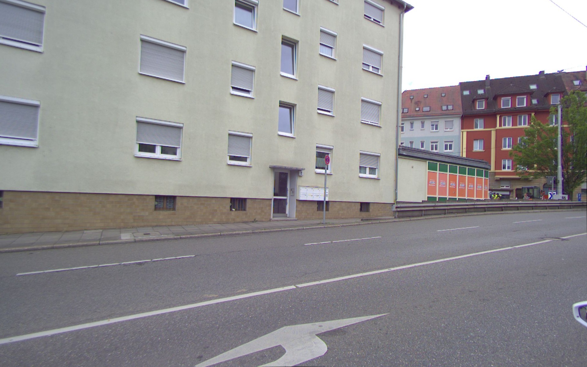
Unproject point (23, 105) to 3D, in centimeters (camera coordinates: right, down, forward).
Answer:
(-849, -240, 940)

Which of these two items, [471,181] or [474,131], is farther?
[474,131]

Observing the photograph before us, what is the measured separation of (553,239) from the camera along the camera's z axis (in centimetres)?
897

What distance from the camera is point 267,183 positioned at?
13.7m

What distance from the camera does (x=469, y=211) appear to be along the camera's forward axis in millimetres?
18454

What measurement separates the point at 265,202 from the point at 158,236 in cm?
534

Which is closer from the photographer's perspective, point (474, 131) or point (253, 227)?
point (253, 227)

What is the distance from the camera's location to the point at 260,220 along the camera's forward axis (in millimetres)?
12934

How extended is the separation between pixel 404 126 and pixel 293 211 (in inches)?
1789

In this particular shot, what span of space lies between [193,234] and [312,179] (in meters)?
6.96

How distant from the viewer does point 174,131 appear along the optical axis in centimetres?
1172

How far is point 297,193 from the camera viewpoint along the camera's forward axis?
47.5 ft

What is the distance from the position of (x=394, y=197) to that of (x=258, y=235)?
36.1 ft

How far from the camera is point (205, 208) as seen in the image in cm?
1227

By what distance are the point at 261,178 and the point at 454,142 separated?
1856 inches

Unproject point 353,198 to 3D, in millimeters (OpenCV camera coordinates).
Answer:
(3144, 696, 16468)

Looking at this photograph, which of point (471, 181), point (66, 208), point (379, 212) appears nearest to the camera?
point (66, 208)

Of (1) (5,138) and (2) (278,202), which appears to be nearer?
(1) (5,138)

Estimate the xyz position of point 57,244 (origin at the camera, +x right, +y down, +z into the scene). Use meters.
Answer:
(-6.31, 1.50, 7.96)

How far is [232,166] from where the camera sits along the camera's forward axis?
42.2 feet

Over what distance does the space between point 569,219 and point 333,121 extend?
1246cm

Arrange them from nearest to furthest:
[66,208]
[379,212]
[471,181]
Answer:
[66,208], [379,212], [471,181]

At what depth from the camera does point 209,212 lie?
12.3 m
